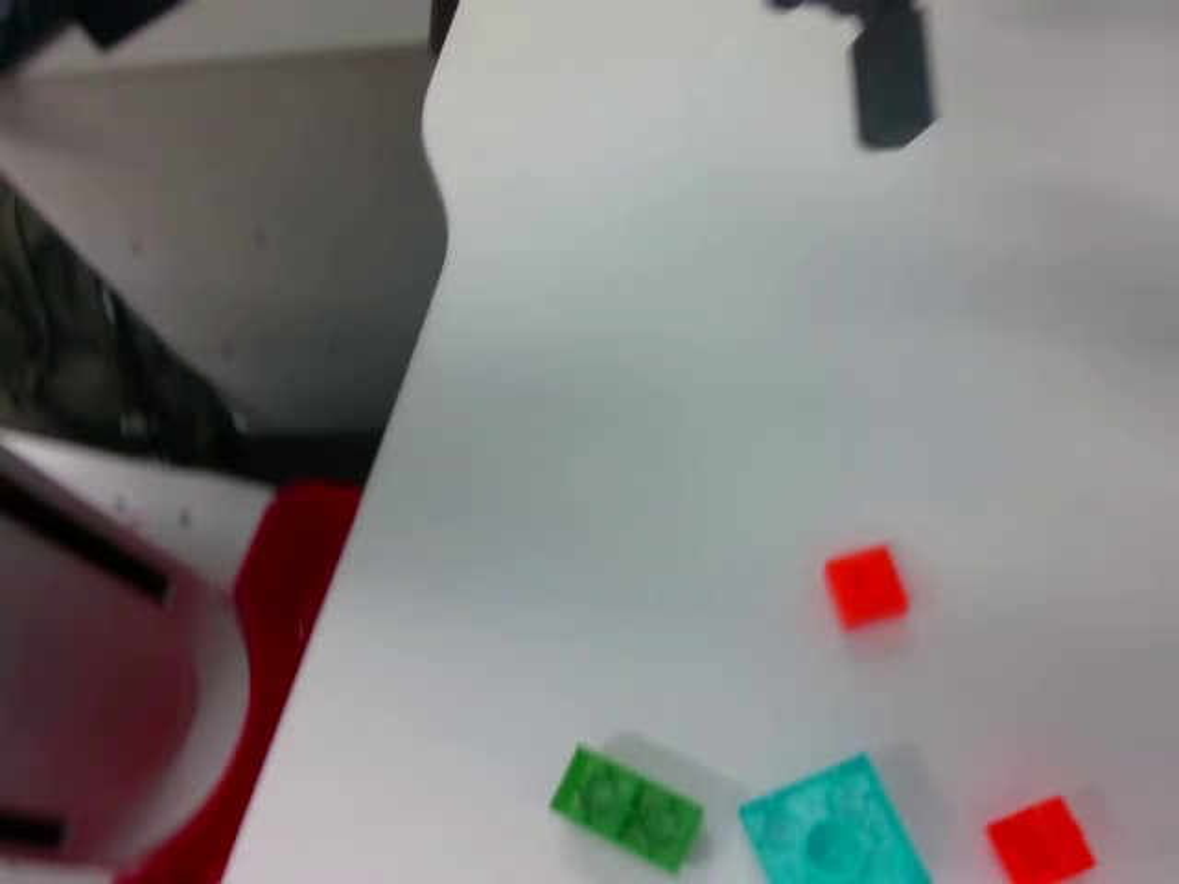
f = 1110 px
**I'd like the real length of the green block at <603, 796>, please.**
3.2 centimetres.

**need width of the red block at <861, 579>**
1.6 centimetres.

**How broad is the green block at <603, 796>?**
1.5 centimetres.

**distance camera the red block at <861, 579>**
26.6 centimetres.

